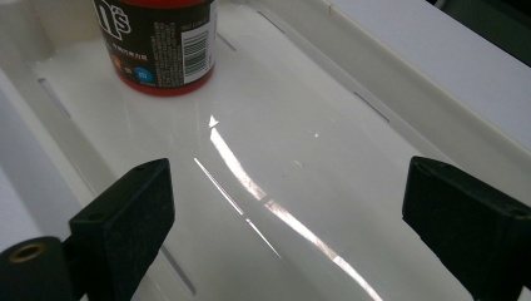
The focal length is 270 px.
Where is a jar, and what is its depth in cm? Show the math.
Pixel: (158, 43)
Edge pixels: (107, 48), (213, 48)
Apparent span = 213 - 107 = 106 px
True span ≈ 5.8 cm
Depth = focal length × true span / apparent span = 270 × 5.8 / 106 = 14.8 cm
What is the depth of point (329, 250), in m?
0.144
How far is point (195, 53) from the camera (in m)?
0.154
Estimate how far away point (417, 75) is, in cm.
18.7
